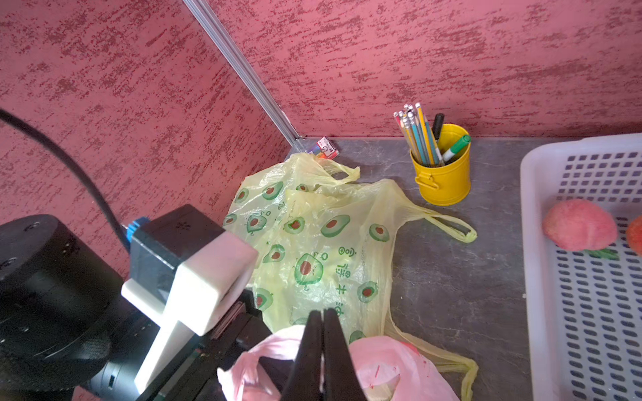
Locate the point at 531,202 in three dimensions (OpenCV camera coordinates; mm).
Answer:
(276, 7, 289)

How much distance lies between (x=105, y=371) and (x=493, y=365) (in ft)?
1.381

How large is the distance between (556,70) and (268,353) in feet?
1.732

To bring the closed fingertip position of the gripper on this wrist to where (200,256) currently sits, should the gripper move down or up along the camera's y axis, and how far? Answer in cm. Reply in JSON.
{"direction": "up", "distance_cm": 2.8}

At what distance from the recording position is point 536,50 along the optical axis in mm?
339

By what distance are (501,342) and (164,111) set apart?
77.3 cm

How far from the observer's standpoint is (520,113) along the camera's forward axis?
0.425m

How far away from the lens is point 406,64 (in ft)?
1.476

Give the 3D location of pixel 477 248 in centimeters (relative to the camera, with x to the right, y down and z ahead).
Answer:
(27.4, 8.2, 38.3)

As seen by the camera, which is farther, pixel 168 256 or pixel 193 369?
pixel 193 369

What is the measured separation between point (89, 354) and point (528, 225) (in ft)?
1.414

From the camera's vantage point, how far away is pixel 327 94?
61.7 cm

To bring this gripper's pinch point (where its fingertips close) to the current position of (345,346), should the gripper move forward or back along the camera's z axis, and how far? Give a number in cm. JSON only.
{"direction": "back", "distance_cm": 2.1}

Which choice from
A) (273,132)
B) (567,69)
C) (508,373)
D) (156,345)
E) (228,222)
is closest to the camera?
(156,345)

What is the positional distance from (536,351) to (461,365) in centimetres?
11.8

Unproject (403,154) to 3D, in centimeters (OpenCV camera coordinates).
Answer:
(21.7, -9.8, 56.2)

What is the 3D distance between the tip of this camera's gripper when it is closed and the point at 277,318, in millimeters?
375

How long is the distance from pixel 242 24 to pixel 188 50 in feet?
0.495

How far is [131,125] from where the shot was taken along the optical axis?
0.504m

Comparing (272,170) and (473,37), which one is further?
(272,170)

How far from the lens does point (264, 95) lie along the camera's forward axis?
728mm

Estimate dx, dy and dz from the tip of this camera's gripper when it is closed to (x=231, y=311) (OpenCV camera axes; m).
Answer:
(-0.061, 0.026, 0.065)

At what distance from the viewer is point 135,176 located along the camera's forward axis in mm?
524

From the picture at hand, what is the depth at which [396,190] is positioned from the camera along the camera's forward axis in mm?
475

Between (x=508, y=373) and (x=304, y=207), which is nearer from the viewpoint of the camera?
(x=508, y=373)

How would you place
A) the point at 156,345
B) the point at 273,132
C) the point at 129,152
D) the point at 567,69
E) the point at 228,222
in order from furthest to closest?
1. the point at 273,132
2. the point at 228,222
3. the point at 129,152
4. the point at 567,69
5. the point at 156,345

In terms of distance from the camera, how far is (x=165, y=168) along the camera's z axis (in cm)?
56.8
